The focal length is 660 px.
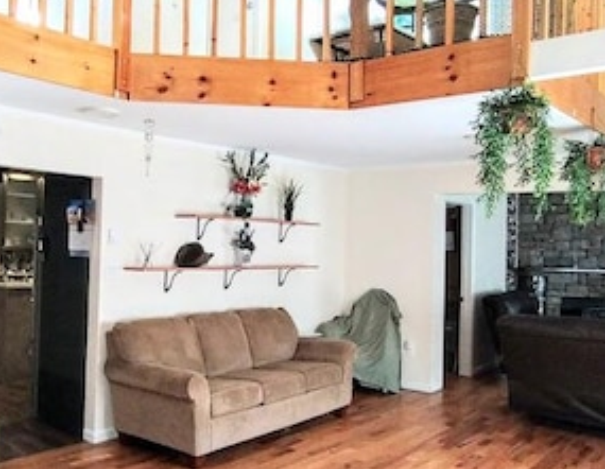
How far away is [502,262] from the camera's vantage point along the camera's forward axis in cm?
875

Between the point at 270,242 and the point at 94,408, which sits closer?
the point at 94,408

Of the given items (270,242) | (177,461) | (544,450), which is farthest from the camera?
(270,242)

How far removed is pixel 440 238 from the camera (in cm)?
658

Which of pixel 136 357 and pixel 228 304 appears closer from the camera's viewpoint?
pixel 136 357

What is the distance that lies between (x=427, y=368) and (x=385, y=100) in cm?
361

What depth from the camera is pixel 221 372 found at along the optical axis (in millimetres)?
4941

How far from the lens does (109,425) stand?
4.53 meters

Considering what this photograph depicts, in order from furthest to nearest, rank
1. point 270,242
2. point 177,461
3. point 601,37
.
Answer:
point 270,242 → point 177,461 → point 601,37

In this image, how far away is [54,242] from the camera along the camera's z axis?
4.73m

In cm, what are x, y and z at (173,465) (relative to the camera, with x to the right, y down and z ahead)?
(-83, 146, 413)

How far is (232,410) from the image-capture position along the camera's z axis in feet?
14.0

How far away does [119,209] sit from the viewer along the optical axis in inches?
181

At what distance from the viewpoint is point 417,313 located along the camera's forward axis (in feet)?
21.7

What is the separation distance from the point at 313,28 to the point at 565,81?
10.7 ft

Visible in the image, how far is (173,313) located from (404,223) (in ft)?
8.78

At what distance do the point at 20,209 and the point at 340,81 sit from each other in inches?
152

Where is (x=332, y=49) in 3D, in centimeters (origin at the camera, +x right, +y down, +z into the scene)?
(20, -137, 494)

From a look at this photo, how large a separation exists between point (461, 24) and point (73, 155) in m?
2.57

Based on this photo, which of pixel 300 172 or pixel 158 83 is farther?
pixel 300 172

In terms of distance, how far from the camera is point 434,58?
3566 mm

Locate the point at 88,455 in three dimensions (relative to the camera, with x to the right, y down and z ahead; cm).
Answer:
(-141, 144, 419)

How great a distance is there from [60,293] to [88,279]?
351 mm
